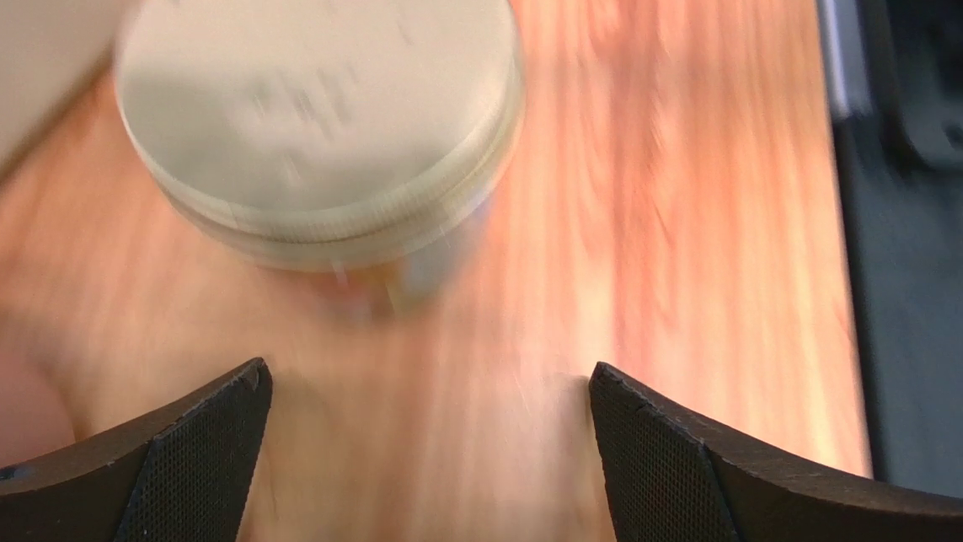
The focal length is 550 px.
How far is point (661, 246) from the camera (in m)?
0.168
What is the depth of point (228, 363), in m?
0.157
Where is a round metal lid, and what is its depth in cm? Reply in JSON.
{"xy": [312, 106], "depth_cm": 10.0}
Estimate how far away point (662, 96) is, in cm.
18.6
